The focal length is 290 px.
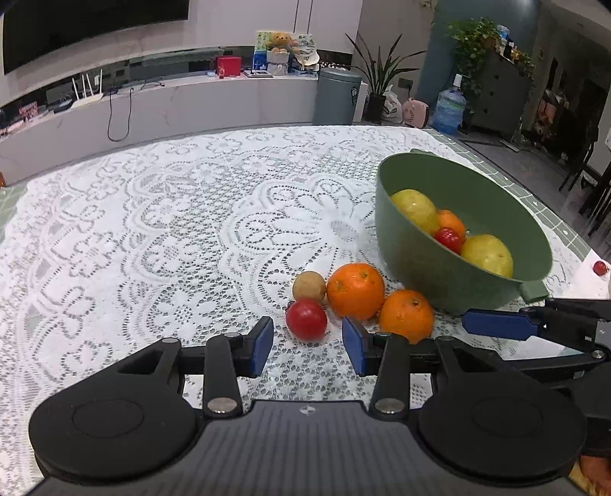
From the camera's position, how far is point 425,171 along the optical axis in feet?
0.992

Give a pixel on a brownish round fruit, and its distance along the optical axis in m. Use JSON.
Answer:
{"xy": [309, 285], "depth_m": 0.215}

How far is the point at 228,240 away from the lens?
0.897ft

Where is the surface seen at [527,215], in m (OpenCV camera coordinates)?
(0.248, -0.044, 0.248)

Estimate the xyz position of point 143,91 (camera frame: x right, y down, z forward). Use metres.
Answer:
(-0.859, -0.859, 1.135)

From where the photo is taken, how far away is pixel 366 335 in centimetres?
11.2

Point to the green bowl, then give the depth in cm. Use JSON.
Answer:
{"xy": [451, 279], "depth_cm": 18.7}

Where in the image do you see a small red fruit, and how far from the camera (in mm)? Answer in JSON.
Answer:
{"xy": [306, 319], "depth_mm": 195}

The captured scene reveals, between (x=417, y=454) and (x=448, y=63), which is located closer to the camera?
(x=417, y=454)

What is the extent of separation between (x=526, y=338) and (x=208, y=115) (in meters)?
1.676

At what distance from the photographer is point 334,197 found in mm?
351

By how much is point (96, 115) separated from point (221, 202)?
1.444m

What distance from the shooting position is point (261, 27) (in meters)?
1.345

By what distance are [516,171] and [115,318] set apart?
2.758 m

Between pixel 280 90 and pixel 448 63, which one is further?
pixel 448 63

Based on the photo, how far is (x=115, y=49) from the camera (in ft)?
3.366

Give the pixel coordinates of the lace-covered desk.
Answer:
(160, 237)

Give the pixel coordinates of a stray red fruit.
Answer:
(600,268)

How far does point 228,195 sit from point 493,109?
3179 mm

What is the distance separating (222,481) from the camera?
0.038 metres

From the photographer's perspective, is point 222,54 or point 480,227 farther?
point 222,54

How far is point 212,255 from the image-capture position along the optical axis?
0.840 feet
